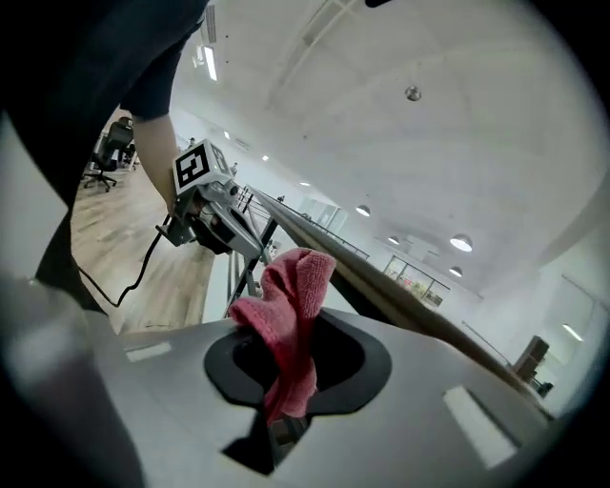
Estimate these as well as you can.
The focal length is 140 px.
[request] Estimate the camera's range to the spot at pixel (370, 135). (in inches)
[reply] I'd say 107.9 in.
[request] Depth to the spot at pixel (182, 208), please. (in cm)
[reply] Around 15.2 cm.
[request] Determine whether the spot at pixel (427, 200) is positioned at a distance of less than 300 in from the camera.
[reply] Yes.
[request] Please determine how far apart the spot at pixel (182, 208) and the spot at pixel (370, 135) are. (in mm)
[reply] Just about 3845 mm.
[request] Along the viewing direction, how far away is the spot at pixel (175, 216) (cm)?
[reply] Around 16.2 cm.
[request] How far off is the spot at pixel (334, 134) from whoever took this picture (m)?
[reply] That's 3.420 m.
